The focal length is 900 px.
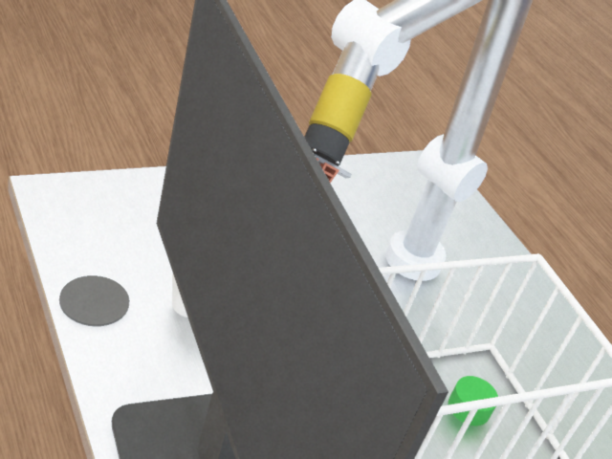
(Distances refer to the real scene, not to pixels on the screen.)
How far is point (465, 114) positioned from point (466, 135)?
34 millimetres

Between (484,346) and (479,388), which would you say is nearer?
(479,388)

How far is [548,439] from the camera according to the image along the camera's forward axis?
1.229 metres

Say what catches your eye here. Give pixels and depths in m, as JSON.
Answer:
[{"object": "cylinder", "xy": [470, 393], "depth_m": 1.221}]

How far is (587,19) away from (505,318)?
385.2 centimetres

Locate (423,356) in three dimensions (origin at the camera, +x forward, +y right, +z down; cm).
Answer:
(57.6, 7.5, 8.1)

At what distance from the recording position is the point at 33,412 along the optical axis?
2.067 m

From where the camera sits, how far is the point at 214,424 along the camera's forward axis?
1.005 meters

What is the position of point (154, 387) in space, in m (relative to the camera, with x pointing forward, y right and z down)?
(1.141, -0.192, 0.200)

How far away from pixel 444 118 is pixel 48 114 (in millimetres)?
1523

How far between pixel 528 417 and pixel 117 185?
2.410ft

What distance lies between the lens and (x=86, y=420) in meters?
1.080

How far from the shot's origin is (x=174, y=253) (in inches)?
42.81

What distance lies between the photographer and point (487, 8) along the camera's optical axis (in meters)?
1.160

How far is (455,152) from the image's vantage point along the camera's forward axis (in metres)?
1.292

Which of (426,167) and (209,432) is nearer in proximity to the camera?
(209,432)

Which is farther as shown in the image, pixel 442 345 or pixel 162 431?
pixel 442 345

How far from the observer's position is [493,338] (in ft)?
4.363
